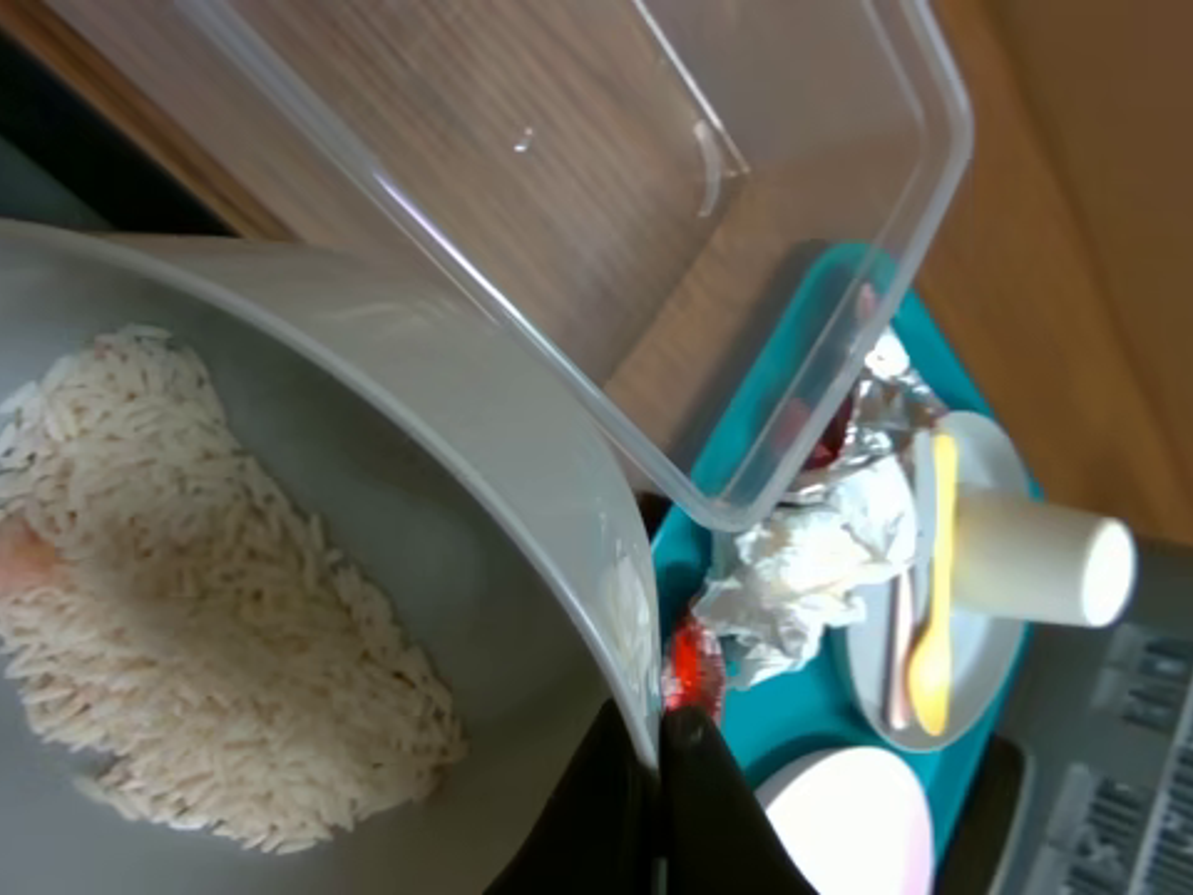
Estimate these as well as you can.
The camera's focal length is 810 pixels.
In three-dimensional space, how far apart are the pale plate at (985, 635) and the rice at (212, 657)? Tell me briefly. -> Roughly 18 inches.
Depth of the pale plate at (985, 635) from the viewer? Tell me briefly. -> That's 20 inches.
Check the length of the rice. Tell me briefly. -> It measures roughly 3 inches.
Please tell me whether the teal tray or the rice is farther from the camera. Tell me briefly. -> My answer is the teal tray.
